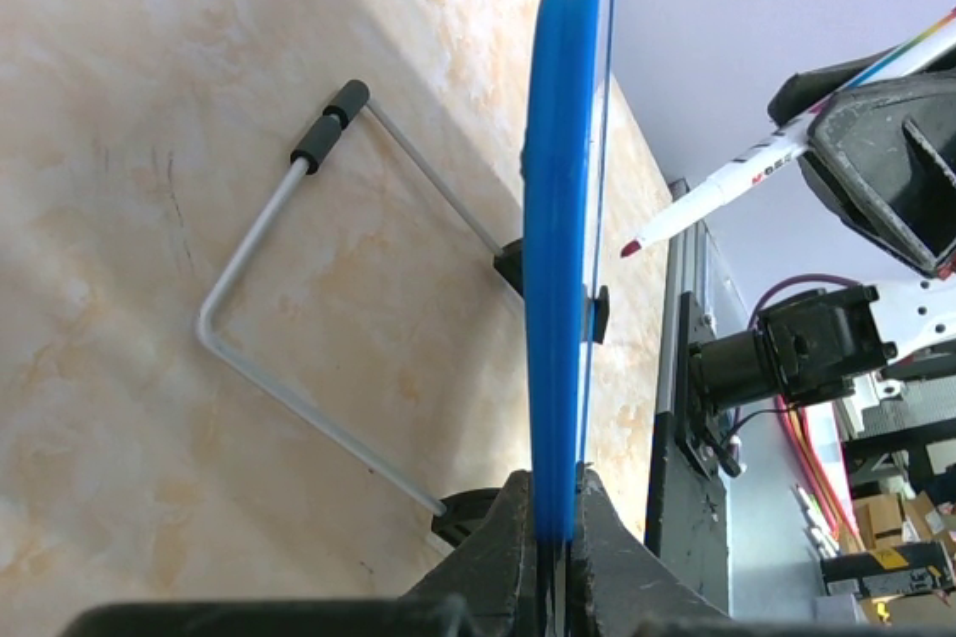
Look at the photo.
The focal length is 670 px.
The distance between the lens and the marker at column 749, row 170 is 8.0 in.
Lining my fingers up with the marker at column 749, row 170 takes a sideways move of 2.3 in right.
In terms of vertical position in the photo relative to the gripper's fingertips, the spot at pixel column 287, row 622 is further down.
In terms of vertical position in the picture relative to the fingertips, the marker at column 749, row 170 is further up.
